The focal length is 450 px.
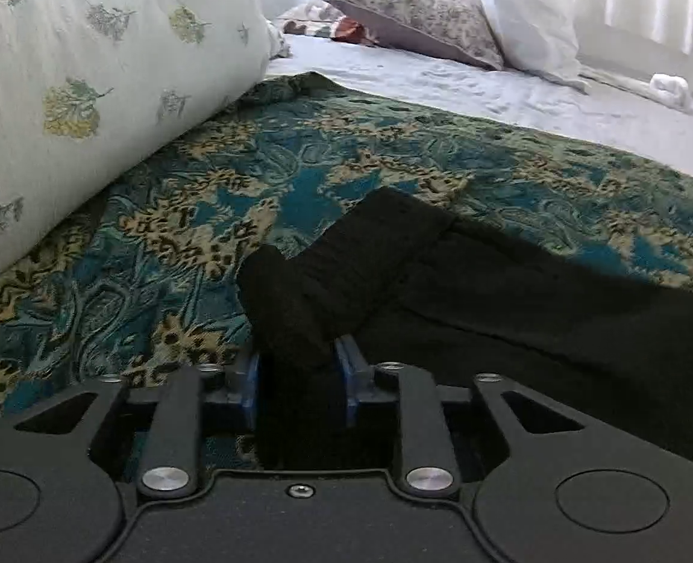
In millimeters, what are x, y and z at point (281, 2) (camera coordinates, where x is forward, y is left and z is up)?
(1336, 206, 960)

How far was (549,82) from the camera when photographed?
2.625 feet

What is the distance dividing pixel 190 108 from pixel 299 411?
0.316 metres

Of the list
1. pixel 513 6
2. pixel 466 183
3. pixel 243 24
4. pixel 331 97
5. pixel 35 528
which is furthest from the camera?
pixel 513 6

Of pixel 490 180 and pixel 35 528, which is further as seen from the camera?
pixel 490 180

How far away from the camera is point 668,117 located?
28.53 inches

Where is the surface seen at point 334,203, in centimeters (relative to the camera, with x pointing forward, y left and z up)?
(29.8, 0.8, 5.2)

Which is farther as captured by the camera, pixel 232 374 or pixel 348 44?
pixel 348 44

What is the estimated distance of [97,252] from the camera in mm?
222

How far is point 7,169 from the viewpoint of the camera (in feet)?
0.639

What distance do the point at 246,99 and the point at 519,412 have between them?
488mm

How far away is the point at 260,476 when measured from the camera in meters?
0.064

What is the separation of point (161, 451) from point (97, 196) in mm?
280

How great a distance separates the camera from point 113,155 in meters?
0.274

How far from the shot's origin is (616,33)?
3.784 ft

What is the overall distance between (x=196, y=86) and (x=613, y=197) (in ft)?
1.264

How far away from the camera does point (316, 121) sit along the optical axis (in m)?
0.448

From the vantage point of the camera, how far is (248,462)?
149mm

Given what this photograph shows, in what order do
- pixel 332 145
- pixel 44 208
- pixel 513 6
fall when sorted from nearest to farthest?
1. pixel 44 208
2. pixel 332 145
3. pixel 513 6

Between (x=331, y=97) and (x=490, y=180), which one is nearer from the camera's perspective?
(x=490, y=180)

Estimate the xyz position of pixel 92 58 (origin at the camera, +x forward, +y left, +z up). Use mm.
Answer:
(248, 173, 153)

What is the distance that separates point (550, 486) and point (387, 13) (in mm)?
1013

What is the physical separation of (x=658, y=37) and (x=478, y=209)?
145.6cm
